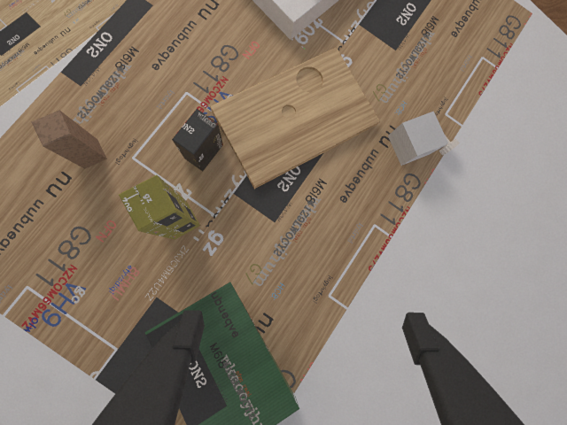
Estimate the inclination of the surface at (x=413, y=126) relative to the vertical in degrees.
90°.
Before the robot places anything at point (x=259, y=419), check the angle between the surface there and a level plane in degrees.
11°.
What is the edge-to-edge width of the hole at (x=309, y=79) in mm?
27 millimetres.
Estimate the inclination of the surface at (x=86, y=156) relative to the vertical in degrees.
0°.
